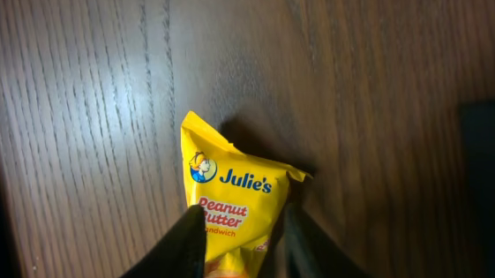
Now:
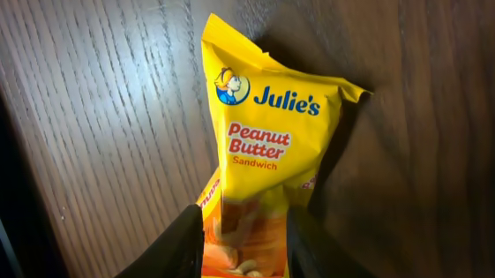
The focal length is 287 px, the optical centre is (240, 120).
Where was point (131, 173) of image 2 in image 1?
[108, 227]
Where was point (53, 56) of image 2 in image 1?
[48, 118]
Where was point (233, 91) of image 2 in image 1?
[203, 171]
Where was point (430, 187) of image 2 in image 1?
[361, 252]
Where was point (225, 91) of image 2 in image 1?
[197, 171]
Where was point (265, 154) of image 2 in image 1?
[226, 223]
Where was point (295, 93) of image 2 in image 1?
[252, 175]
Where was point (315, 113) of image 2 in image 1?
[267, 191]
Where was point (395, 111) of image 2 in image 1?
[334, 188]
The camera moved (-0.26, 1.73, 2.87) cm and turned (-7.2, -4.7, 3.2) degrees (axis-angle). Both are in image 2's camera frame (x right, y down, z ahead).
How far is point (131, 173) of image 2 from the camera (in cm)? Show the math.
In image 1: (108, 227)
Lens distortion: small
Without the rotation = (108, 227) rotated by (7.2, 4.7, -3.2) degrees = (145, 191)
Parallax in y = 191 − 173 = 18 px
Pixels from centre = 191 − 120 = 71 px
Depth = (focal length × move down − pixels from centre × move ahead) ÷ parallax = (287 × 1.73 − 71 × 2.87) ÷ 18 = (496.51 − 203.77) ÷ 18 = 292.74 ÷ 18 = 16.3 cm
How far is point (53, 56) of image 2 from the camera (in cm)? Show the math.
In image 1: (48, 118)
Lens distortion: small
Without the rotation = (48, 118) rotated by (7.2, 4.7, -3.2) degrees = (79, 92)
Parallax in y = 92 − 56 = 36 px
Pixels from centre = 92 − 120 = -28 px
Depth = (focal length × move down − pixels from centre × move ahead) ÷ parallax = (287 × 1.73 − (-28) × 2.87) ÷ 36 = (496.51 − (-80.36)) ÷ 36 = 576.87 ÷ 36 = 16.0 cm
